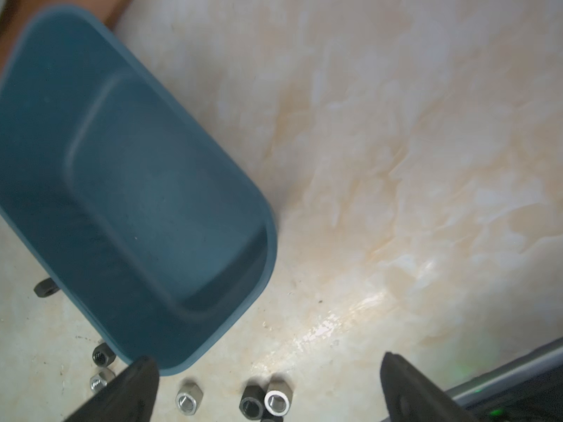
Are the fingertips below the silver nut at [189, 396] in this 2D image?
no
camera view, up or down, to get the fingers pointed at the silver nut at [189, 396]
down
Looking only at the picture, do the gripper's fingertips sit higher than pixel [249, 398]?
yes
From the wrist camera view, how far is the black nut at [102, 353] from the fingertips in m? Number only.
0.265
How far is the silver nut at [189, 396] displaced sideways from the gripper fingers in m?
left: 0.084
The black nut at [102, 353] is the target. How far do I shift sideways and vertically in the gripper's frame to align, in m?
left: 0.189, then down: 0.149
